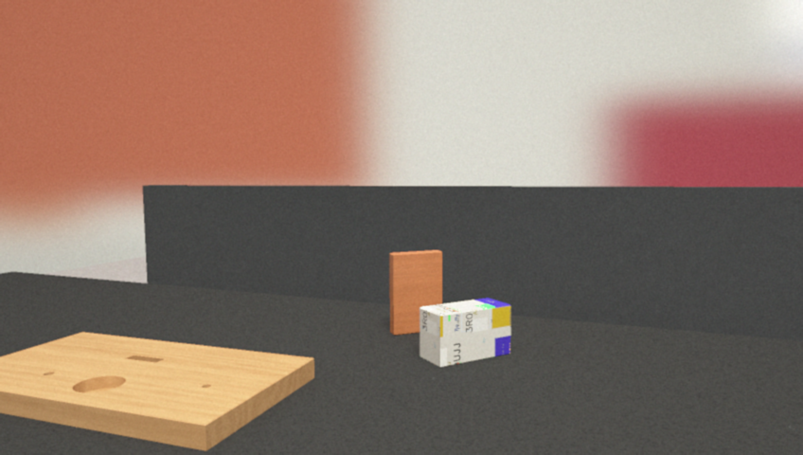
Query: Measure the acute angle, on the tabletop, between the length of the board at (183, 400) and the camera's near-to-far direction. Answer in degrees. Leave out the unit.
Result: 70
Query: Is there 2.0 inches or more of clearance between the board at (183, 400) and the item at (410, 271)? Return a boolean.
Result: True
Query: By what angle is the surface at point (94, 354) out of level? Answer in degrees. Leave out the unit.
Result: 0
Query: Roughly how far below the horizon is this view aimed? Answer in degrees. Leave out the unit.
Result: 5
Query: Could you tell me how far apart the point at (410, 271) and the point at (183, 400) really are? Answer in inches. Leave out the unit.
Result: 8.4
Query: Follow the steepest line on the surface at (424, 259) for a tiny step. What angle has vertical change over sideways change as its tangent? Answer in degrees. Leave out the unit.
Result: 90
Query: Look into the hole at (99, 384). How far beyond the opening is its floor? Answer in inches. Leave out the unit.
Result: 0.3
